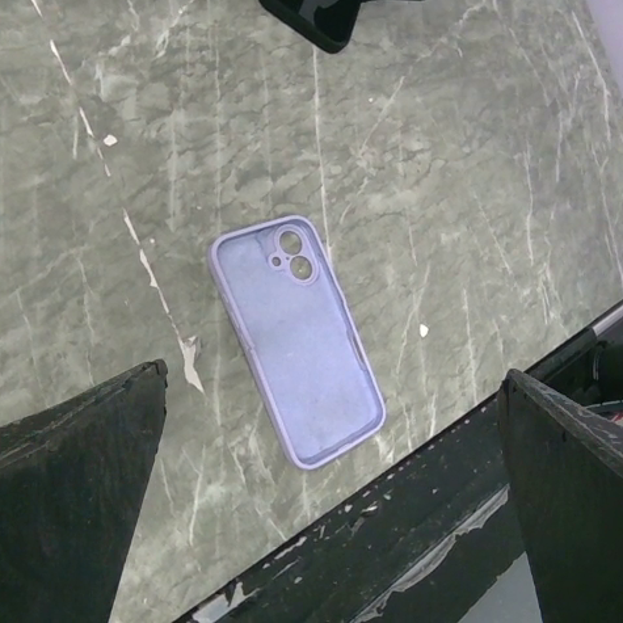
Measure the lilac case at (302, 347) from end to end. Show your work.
Actual size ≈ 15.5 cm
Edges: (253, 226), (345, 451)
Size in the image = √((345 - 253)² + (451 - 226)²) = 243 px
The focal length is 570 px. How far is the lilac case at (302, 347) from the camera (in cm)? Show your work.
Distance from the camera = focal length · actual size / size in the image = 570 · 15.5 / 243 = 36.4 cm
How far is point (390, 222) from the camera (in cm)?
42.4
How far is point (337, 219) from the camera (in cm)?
39.8
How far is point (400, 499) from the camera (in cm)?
38.6
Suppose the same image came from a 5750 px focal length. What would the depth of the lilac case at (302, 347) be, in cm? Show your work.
Distance from the camera = focal length · actual size / size in the image = 5750 · 15.5 / 243 = 366.8 cm
